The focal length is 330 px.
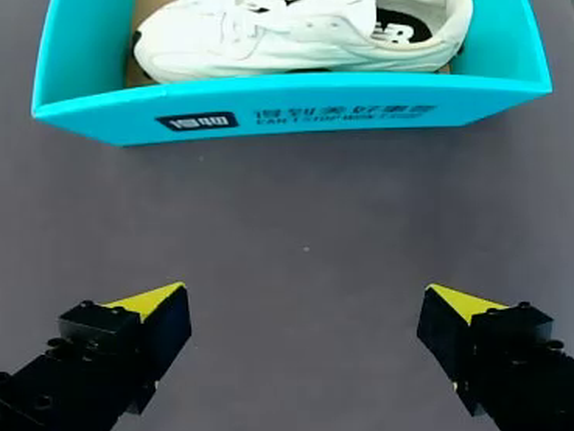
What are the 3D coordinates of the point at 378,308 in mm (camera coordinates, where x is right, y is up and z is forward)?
(93, -98, 320)

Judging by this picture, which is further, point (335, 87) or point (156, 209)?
point (156, 209)

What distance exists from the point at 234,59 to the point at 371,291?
249 mm

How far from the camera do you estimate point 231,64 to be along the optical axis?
228 millimetres

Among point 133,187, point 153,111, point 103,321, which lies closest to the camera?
point 103,321

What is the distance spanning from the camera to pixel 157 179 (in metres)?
0.303

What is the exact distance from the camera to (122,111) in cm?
18.0

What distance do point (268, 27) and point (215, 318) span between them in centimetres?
26.6

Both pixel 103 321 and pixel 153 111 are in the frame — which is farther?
pixel 153 111

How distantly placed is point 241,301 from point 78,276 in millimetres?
185

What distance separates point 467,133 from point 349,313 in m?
0.231

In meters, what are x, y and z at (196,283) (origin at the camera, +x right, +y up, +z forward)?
(-0.089, -0.069, 0.311)

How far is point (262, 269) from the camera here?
1.026ft

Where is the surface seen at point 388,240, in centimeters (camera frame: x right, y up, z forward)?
(10.0, -2.6, 31.6)

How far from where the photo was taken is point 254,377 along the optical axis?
1.051 ft

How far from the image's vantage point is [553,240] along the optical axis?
1.071 feet

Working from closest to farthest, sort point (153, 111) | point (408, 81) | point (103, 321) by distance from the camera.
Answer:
point (103, 321), point (408, 81), point (153, 111)

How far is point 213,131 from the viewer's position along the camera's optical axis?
0.879 feet

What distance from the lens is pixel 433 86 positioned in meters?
0.172

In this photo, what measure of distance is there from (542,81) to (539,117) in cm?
19.2

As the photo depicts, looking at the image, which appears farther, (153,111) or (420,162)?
(420,162)

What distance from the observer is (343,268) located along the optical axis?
316mm

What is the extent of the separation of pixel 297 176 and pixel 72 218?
0.813 feet
